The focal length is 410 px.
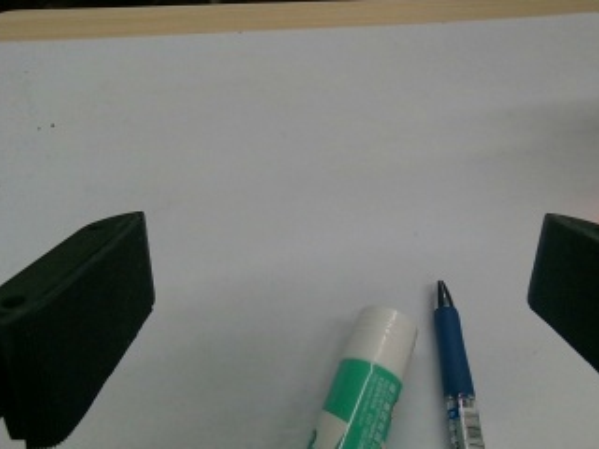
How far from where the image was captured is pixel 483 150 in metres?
0.272

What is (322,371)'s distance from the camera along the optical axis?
0.560 feet

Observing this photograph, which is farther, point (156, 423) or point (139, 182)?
point (139, 182)

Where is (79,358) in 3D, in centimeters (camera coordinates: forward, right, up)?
(7.1, -3.8, -2.3)

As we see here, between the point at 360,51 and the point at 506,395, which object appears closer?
the point at 506,395

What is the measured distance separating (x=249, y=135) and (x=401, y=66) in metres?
0.154

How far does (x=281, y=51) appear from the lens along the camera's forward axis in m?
0.327

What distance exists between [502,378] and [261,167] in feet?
0.545

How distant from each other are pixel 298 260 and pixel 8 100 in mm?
212

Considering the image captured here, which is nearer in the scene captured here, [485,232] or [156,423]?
[156,423]

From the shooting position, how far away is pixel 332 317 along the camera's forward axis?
18.6 centimetres

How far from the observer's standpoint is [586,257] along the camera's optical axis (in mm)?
79

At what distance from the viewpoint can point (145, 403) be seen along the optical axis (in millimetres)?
157

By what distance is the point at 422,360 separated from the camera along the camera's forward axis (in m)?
0.177

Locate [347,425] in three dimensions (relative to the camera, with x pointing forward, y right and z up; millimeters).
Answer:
(136, 16, -68)

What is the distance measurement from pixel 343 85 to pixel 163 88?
0.424 feet

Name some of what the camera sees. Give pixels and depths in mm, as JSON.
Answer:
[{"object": "blue pen", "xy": [455, 362], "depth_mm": 168}]

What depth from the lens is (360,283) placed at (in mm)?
199
